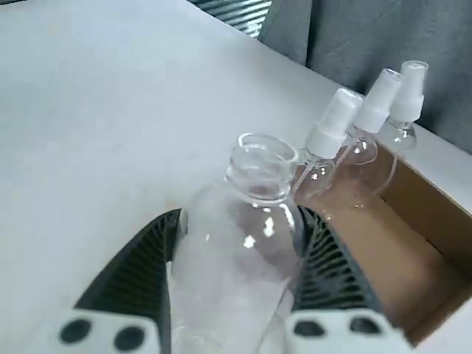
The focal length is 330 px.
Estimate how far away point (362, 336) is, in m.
0.072
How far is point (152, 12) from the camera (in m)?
0.656
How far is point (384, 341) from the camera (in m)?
0.071
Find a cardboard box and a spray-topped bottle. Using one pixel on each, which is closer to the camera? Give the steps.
Cardboard box: pixel (408, 240), depth ≈ 32.7 cm
Spray-topped bottle: pixel (325, 139), depth ≈ 21.2 cm
Comparison: 21.2 < 32.7
Closer: spray-topped bottle
